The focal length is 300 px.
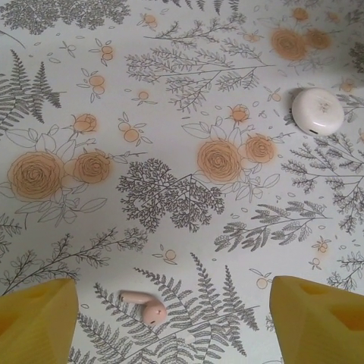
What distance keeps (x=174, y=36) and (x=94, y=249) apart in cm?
22.1

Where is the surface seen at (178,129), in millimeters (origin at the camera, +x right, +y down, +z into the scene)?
(-3, -46, 259)

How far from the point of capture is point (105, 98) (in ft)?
0.83

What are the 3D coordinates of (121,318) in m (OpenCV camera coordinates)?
(-0.041, 0.092, 0.196)

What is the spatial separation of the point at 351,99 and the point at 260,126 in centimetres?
11.9

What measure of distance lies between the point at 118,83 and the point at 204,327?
210 millimetres

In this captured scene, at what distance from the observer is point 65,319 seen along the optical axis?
8.3 cm

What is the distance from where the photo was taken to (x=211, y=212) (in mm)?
238

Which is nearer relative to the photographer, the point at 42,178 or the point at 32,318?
the point at 32,318

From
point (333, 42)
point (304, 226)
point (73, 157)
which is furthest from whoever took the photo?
point (333, 42)

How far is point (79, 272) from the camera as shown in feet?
0.66

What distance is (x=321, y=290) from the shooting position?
80mm

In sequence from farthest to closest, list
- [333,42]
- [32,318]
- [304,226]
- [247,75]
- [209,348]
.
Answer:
[333,42] → [247,75] → [304,226] → [209,348] → [32,318]

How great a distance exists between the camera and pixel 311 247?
0.25 m

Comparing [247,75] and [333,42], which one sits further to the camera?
[333,42]

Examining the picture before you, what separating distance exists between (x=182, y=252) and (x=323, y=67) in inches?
10.22

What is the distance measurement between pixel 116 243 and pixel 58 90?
0.459 feet

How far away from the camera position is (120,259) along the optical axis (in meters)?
0.21

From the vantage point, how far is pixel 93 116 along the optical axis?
24.4 cm

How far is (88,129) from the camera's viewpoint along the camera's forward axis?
0.24 metres

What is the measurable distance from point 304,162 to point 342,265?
0.305 ft

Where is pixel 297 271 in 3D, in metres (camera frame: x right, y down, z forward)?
(0.091, 0.071, 0.237)

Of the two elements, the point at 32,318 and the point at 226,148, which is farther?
the point at 226,148
